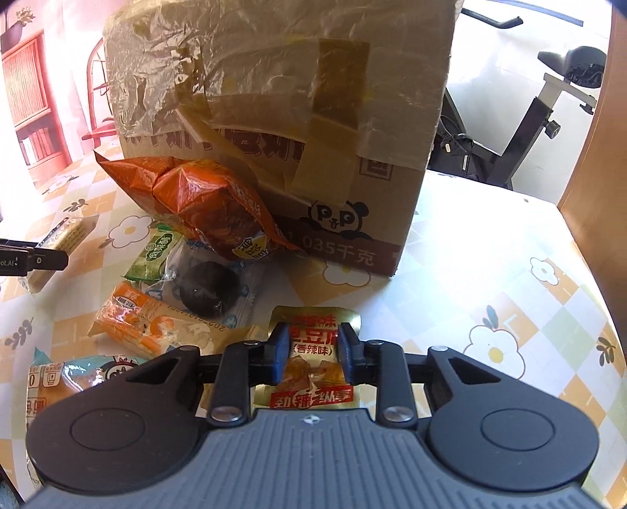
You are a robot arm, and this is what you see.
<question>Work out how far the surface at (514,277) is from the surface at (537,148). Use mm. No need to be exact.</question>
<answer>940</answer>
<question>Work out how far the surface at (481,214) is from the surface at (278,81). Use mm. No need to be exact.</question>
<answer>286</answer>
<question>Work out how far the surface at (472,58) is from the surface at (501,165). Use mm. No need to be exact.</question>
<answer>612</answer>
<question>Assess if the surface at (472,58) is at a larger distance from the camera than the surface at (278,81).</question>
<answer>yes</answer>
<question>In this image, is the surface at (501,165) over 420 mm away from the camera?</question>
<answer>yes</answer>
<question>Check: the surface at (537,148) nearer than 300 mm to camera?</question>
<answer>no</answer>
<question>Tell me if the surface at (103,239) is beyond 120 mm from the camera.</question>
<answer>yes</answer>
